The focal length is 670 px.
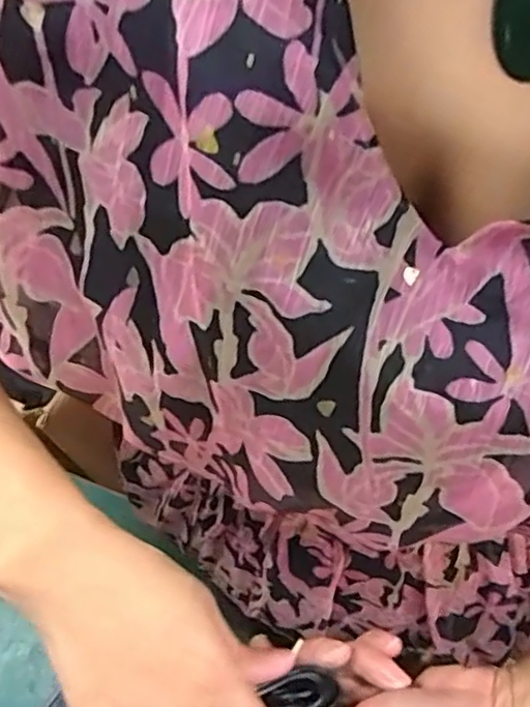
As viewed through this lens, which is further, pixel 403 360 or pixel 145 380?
pixel 145 380

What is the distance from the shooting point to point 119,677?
9.63 inches

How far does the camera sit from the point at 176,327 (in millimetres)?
186

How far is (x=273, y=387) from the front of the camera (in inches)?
7.16

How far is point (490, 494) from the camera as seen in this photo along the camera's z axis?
0.574ft

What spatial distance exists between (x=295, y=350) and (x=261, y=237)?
0.028 m

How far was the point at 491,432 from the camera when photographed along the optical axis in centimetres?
16.5

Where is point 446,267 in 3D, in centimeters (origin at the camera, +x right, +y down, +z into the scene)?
(4.4, -1.9, 16.6)

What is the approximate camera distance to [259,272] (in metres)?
0.165

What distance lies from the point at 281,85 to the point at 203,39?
1.9 centimetres

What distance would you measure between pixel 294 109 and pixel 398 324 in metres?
0.053

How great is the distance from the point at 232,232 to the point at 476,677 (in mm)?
229

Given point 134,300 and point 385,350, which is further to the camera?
point 134,300

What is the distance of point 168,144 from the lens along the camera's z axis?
0.167 m

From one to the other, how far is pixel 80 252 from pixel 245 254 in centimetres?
5.9

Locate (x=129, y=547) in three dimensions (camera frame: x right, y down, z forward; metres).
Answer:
(-0.056, 0.080, 0.266)

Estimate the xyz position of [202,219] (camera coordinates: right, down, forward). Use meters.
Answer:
(-0.014, -0.029, 0.161)

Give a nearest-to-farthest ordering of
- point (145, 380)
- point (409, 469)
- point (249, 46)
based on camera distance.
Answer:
point (249, 46), point (409, 469), point (145, 380)

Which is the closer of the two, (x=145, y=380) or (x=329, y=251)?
(x=329, y=251)

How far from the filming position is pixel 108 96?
6.67 inches

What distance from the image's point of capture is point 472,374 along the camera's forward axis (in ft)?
0.535

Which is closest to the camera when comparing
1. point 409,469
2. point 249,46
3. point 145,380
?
point 249,46

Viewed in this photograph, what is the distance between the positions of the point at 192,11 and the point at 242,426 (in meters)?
0.102
